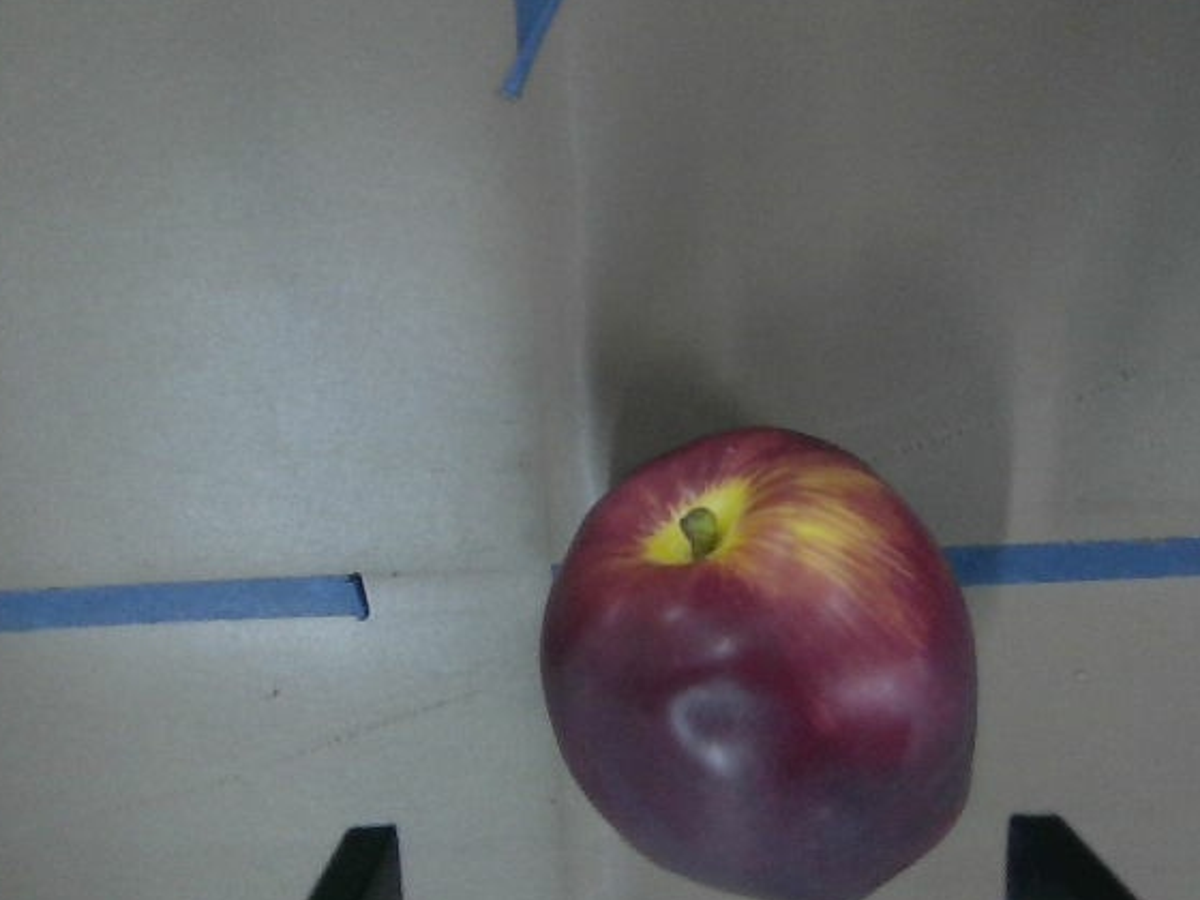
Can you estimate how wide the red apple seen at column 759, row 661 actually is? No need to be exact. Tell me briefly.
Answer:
My estimate is 7 cm.
